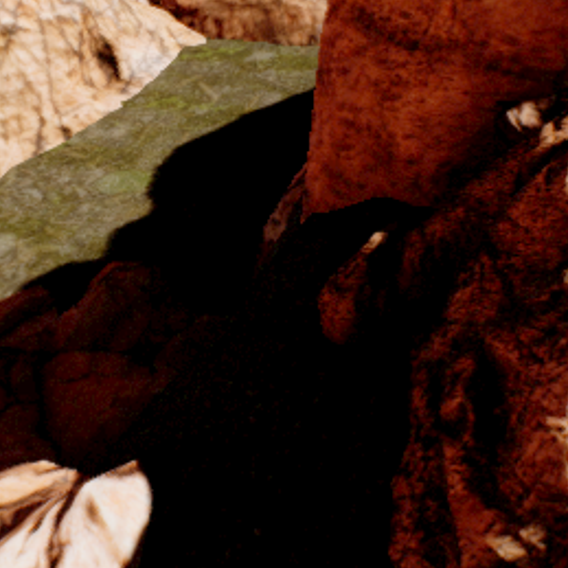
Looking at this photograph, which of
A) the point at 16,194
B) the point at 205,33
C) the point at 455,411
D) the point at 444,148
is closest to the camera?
the point at 455,411

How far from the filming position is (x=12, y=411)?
10.5 metres

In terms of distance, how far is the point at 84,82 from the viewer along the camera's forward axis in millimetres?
18818

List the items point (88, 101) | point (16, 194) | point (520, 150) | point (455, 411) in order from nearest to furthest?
point (455, 411)
point (520, 150)
point (16, 194)
point (88, 101)

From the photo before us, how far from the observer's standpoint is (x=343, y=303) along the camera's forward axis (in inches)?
232

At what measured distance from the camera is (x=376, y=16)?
19.9 feet

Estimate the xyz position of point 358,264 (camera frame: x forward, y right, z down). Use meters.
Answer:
(5.87, 0.57, -0.20)

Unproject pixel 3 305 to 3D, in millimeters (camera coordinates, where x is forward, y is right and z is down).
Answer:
(13301, -5488, 409)

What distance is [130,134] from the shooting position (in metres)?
18.1

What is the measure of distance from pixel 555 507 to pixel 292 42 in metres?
18.9

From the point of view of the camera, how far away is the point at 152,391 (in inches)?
394

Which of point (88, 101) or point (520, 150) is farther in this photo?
point (88, 101)

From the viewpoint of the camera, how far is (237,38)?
21840 mm

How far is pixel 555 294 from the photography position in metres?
4.34

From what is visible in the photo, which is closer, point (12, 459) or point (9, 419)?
point (12, 459)

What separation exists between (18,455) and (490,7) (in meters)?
7.76

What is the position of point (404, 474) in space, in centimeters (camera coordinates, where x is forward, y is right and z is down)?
(523, 76, 122)

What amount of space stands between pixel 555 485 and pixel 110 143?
15679mm

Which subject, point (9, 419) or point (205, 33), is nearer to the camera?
point (9, 419)

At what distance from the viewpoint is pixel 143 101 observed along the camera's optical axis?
19.3 meters

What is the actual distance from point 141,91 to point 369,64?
14.9 m

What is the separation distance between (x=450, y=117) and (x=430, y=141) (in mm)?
269

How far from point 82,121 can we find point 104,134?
94cm
